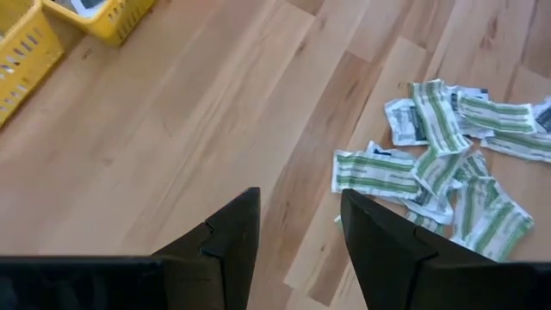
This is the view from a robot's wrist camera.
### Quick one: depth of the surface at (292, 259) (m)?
0.237 m

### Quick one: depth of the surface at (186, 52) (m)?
0.269 m

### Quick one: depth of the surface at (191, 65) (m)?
0.267 m

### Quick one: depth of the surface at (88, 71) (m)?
0.253 m

